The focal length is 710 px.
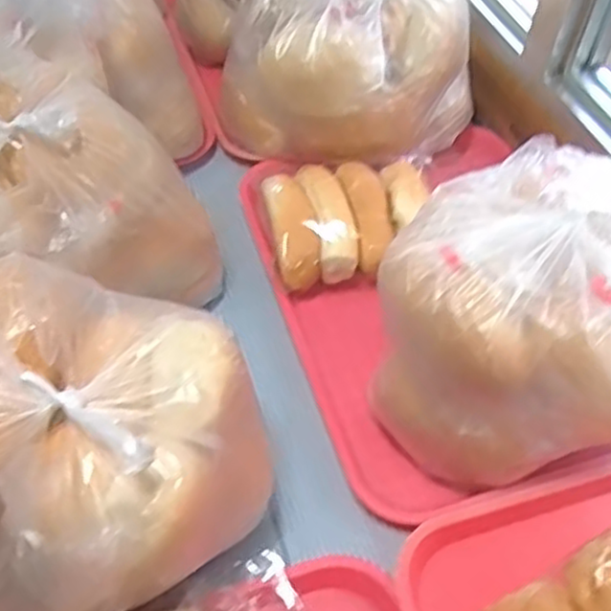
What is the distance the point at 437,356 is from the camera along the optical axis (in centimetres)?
48.7

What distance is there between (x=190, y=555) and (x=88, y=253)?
0.217 meters

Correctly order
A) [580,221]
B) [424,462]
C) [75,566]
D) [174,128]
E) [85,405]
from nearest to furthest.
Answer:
[75,566], [85,405], [580,221], [424,462], [174,128]

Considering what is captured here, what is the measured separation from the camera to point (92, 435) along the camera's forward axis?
1.259 ft

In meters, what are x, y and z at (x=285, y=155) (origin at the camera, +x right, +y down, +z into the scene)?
(-0.021, -0.160, 0.752)

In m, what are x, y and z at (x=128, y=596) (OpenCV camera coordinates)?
(-0.099, 0.163, 0.412)

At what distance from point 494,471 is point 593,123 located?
0.378 meters

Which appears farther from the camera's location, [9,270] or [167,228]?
[167,228]

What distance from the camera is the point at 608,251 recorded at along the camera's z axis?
471 millimetres

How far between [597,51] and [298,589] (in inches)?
22.51

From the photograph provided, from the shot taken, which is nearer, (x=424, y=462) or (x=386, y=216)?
(x=424, y=462)

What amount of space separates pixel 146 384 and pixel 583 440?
0.298 meters

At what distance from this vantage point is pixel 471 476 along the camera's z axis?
20.83 inches

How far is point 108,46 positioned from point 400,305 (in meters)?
0.373

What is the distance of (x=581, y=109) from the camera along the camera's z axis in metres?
0.702

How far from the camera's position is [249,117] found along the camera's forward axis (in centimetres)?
73.5

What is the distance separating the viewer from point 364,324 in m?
0.658

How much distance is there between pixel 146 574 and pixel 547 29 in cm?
61.8

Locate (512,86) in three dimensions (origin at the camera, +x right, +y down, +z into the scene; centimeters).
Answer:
(24.9, -26.3, 84.3)

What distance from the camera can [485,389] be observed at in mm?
478

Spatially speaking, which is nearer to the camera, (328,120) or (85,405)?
(85,405)

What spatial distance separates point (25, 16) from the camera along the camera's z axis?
60.2 centimetres

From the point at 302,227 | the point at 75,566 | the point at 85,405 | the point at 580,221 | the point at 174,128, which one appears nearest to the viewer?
the point at 75,566
